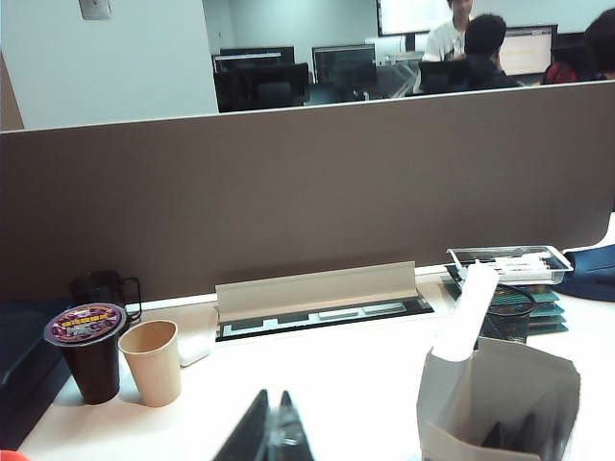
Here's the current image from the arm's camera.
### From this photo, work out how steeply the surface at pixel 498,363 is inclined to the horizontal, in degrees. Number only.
80

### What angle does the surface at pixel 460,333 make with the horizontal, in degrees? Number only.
3

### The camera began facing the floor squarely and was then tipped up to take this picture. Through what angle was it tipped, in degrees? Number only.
68

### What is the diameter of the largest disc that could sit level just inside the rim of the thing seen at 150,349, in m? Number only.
0.064

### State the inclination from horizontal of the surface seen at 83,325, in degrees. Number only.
9

